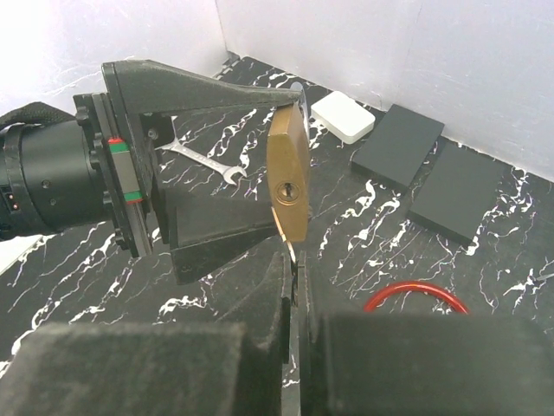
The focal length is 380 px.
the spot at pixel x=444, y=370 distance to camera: 3.0 centimeters.
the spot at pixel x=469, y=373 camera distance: 3.0 centimeters.
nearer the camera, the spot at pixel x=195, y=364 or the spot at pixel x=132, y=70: The spot at pixel x=195, y=364.
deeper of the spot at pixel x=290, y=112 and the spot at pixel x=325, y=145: The spot at pixel x=325, y=145.
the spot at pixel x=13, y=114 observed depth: 19.9 centimeters.
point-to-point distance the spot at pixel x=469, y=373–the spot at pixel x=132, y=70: 16.5 centimeters.
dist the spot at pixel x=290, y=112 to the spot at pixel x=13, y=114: 14.3 centimeters.
